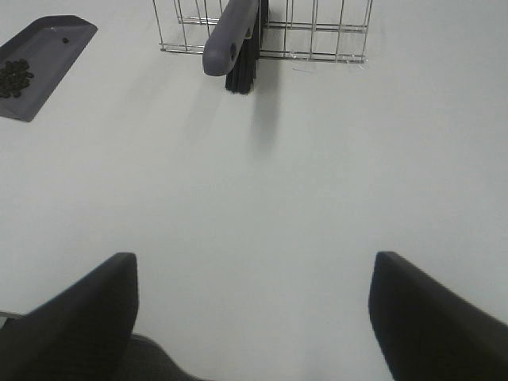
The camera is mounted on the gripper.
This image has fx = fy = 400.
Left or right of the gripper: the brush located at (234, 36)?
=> left
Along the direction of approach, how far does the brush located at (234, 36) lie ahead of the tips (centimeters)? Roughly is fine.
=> 30
